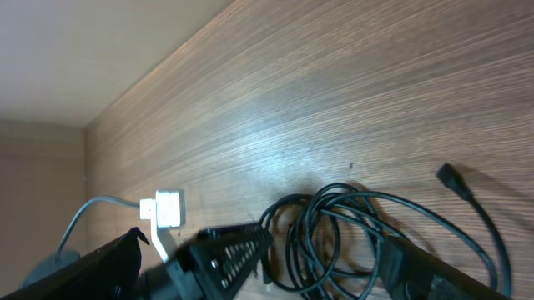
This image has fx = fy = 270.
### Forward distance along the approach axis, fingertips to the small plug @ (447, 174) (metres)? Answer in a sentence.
The forward distance from the fingertips along the approach axis to the small plug @ (447, 174) is 0.141 metres.

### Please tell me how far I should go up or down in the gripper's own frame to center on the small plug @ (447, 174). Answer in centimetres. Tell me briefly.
The gripper should go 5.0 centimetres down.

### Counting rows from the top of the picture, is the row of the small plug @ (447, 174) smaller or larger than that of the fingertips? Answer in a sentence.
The row number is smaller for the small plug @ (447, 174).

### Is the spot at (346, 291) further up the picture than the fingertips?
No.

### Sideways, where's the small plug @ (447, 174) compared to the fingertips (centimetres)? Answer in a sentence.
The sideways correction needed to align the end effector with the small plug @ (447, 174) is 16.5 centimetres right.

